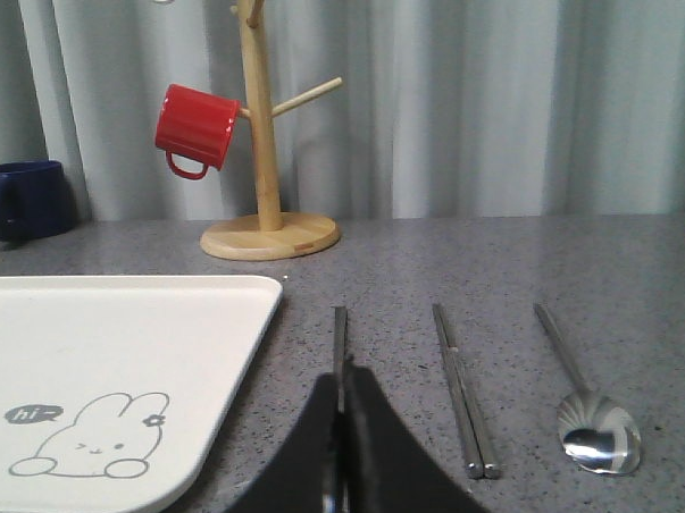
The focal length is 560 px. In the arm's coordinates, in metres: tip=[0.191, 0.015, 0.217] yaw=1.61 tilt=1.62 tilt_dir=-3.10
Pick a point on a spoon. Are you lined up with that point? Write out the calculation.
Spoon: pixel (600, 436)
Going straight down, the gripper lands: below the picture
Offset right in the picture ≈ 0.115 m
Offset up in the picture ≈ 0.135 m
Picture right, in the arm's axes = (cos(yaw), sin(yaw)) = (cos(1.61), sin(1.61)) = (-0.039, 0.999)
Picture up, in the arm's axes = (-sin(yaw), cos(yaw)) = (-0.999, -0.039)
Move = offset right × picture right + offset up × picture up = 0.115 × (-0.039, 0.999) + 0.135 × (-0.999, -0.039) = (-0.139, 0.110) m
New position = tip + move = (0.191, 0.015) + (-0.139, 0.110) = (0.052, 0.125) m
Distance to move = √((-0.139)² + 0.110²) = 0.177 m
Lined up (within 0.02 m)? 0.177 ≥ 0.02, so no
